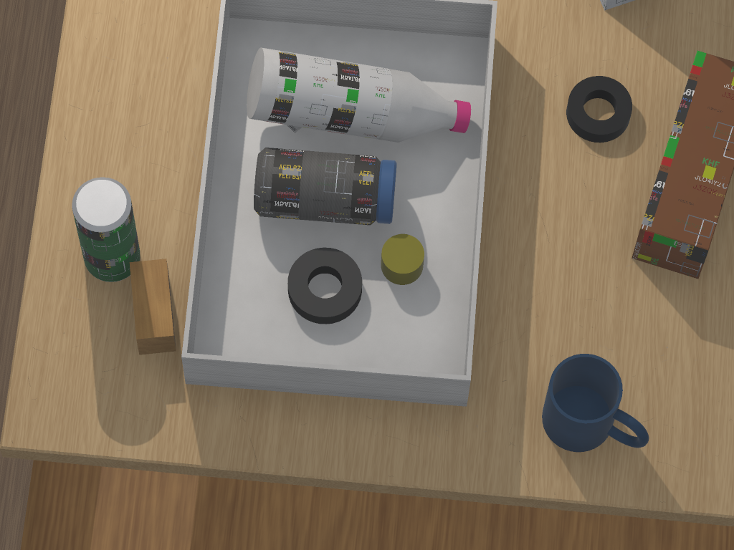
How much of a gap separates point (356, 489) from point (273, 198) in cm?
28.0

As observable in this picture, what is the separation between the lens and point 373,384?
2.480m

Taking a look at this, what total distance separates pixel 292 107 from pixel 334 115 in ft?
0.135

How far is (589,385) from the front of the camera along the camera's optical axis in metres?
2.514

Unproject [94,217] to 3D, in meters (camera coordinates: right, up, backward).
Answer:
(-0.243, 0.051, -2.434)

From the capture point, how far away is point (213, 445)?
8.203 feet

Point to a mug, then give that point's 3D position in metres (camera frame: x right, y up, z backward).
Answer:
(587,406), at (0.203, -0.121, -2.514)

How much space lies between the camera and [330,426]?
2.508 metres

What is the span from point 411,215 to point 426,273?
59mm

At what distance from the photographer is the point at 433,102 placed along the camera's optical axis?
2570 mm

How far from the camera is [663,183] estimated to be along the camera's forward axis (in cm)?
251.8

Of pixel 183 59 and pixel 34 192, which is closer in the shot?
pixel 183 59

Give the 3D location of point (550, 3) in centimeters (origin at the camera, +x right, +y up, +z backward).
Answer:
(17.9, 26.5, -266.6)

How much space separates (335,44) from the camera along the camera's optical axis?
2.644 metres

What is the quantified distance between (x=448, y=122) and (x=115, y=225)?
13.84 inches

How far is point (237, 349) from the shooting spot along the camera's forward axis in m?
2.530

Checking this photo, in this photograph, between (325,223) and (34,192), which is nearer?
(325,223)
